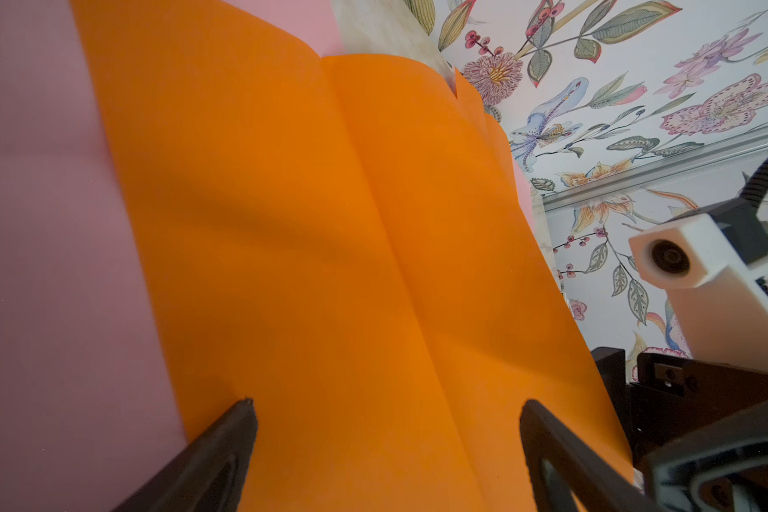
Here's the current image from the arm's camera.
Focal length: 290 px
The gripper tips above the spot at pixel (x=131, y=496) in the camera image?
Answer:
Yes.
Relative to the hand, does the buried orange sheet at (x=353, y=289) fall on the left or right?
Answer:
That's left.
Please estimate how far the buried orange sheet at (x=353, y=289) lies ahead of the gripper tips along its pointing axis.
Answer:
Around 4.8 centimeters forward.
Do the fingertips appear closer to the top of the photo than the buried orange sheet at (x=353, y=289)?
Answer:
No.
